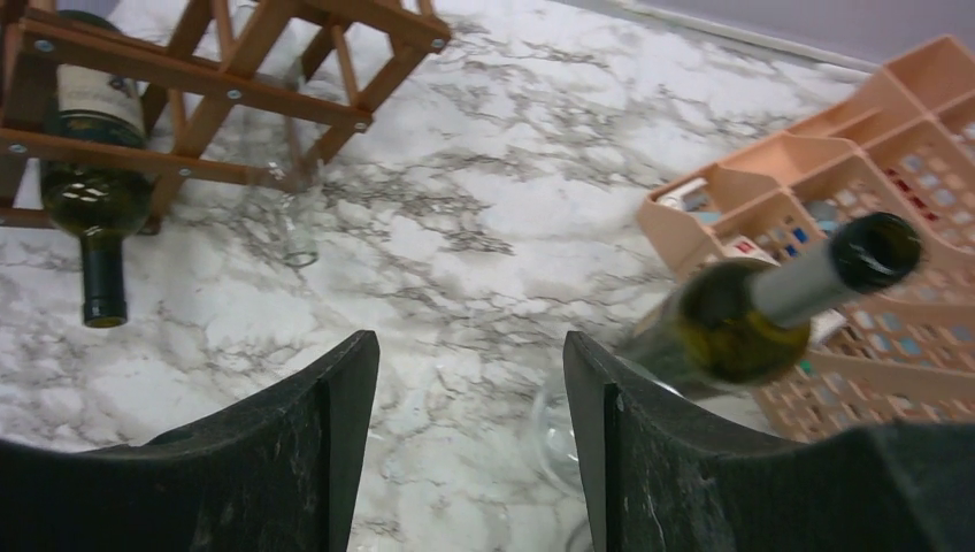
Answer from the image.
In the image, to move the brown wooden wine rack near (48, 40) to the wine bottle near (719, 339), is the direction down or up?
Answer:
down
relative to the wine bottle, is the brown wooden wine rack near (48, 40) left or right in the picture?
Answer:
left
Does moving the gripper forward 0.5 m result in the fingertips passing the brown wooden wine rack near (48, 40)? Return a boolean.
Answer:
true
